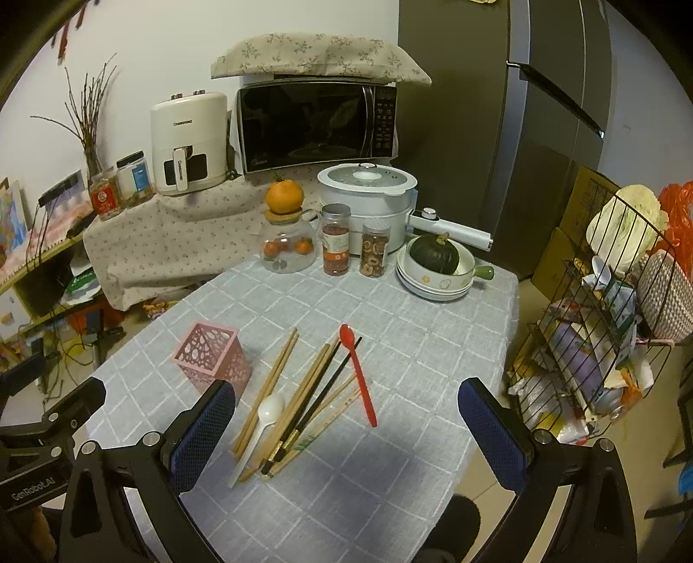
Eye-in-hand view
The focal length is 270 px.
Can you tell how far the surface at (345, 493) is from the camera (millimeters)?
272 mm

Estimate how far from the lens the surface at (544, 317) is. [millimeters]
499 mm

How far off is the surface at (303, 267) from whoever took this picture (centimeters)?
59.9 cm

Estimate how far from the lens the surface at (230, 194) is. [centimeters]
66.0 cm

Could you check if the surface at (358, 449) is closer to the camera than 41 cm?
yes

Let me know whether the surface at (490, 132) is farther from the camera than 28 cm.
yes

